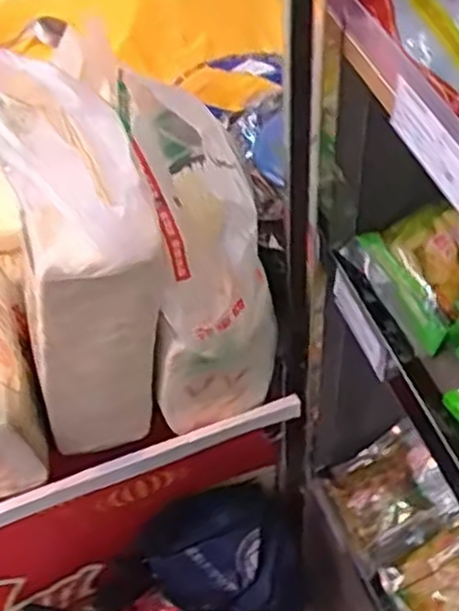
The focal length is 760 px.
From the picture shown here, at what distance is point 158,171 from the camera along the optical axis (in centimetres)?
99.0

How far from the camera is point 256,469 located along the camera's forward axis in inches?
45.67

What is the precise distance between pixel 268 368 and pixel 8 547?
40.3cm

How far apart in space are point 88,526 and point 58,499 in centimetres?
13.8

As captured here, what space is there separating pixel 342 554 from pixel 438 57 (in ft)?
2.443

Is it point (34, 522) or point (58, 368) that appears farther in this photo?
point (34, 522)

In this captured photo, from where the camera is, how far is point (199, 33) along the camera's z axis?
4.224 ft

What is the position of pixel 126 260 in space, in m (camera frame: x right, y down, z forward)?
(-0.091, -0.039, 0.679)

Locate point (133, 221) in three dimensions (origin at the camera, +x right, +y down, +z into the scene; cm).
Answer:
(-7.9, -6.9, 63.5)

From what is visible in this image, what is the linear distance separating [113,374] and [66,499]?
19.6cm

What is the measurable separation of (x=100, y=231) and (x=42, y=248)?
0.073 meters

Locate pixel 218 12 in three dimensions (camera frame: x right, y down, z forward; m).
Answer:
(-0.017, -0.480, 1.288)

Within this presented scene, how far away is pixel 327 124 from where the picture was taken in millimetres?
630

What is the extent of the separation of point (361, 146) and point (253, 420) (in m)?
0.422

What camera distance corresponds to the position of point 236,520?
1.142m

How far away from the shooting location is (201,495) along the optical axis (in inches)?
45.12

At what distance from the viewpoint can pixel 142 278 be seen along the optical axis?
716 millimetres

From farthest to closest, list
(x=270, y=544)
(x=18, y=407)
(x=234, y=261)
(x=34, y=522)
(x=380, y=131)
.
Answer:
(x=270, y=544) → (x=34, y=522) → (x=18, y=407) → (x=234, y=261) → (x=380, y=131)

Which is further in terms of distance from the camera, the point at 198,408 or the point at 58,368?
the point at 198,408

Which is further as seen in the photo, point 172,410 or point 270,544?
point 270,544

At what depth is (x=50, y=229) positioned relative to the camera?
70.5 cm

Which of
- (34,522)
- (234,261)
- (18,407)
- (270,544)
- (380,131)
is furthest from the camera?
(270,544)

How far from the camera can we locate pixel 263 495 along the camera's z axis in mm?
1211
